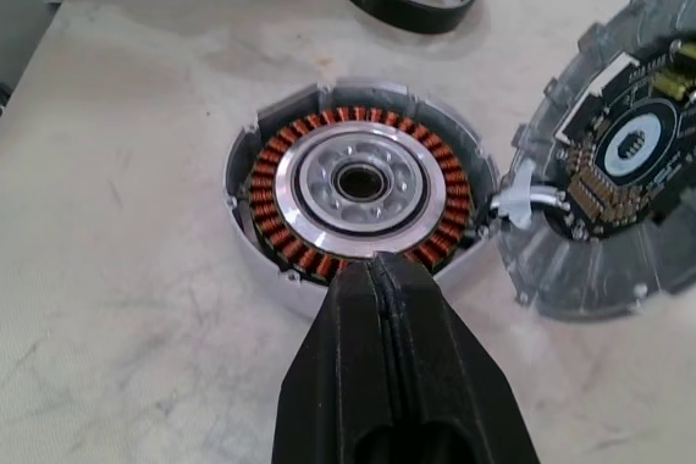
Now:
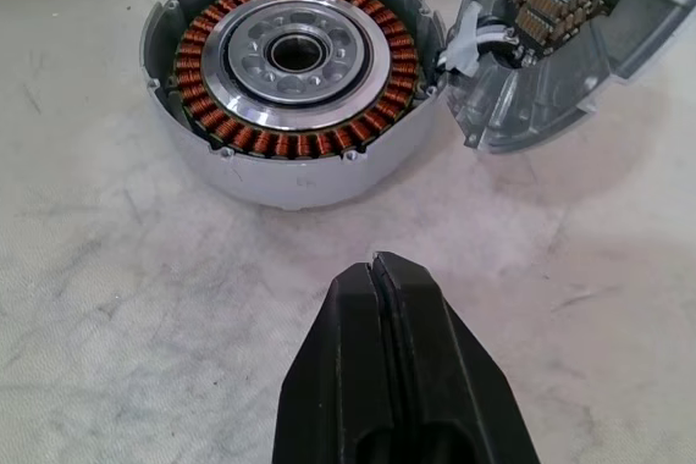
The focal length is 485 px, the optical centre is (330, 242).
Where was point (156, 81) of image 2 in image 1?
[234, 199]
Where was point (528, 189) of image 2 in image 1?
[566, 326]
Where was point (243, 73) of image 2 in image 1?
[311, 198]
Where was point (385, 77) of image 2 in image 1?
[440, 212]
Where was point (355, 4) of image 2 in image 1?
[416, 137]
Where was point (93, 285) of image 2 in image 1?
[154, 381]
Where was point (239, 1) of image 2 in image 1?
[312, 126]
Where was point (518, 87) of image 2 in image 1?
[569, 259]
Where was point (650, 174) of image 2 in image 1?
[686, 321]
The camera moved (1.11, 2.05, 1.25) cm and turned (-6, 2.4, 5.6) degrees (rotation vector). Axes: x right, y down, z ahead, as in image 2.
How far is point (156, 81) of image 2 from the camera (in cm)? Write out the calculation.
Same point in image 1: (234, 199)
Lens distortion: small
Corrected for the turn = (234, 199) rotated by (6, -2.4, -5.6) degrees = (205, 157)
Disparity in y = 157 − 81 = 76 px
Pixels from centre = 157 − 242 = -85 px
Depth = (focal length × move down − pixels from centre × move ahead) ÷ disparity = (485 × 2.05 − (-85) × 1.25) ÷ 76 = (994.25 − (-106.25)) ÷ 76 = 1100.5 ÷ 76 = 14.5 cm
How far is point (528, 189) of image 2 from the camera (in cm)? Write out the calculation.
Same point in image 1: (566, 326)
Lens distortion: small
Corrected for the turn = (566, 326) rotated by (6, -2.4, -5.6) degrees = (544, 252)
Disparity in y = 252 − 189 = 63 px
Pixels from centre = 252 − 242 = 10 px
Depth = (focal length × move down − pixels from centre × move ahead) ÷ disparity = (485 × 2.05 − 10 × 1.25) ÷ 63 = (994.25 − 12.5) ÷ 63 = 981.75 ÷ 63 = 15.6 cm
